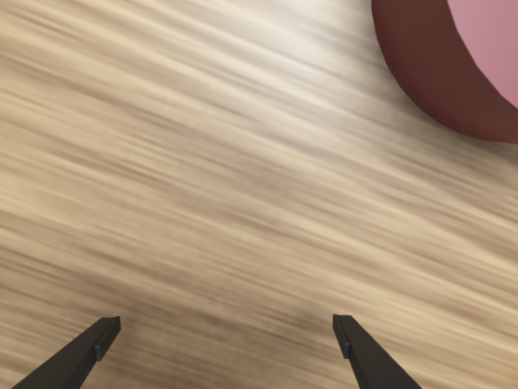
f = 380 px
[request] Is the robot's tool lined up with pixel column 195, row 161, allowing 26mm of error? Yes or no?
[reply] No
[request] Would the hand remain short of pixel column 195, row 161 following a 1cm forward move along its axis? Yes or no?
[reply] Yes
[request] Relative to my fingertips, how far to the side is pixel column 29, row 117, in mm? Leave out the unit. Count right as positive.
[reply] -71
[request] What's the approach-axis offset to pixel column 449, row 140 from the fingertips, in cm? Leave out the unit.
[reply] 2.3
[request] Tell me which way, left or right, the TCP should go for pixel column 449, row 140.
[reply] right
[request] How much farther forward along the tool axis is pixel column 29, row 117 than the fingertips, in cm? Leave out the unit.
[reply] 2.3
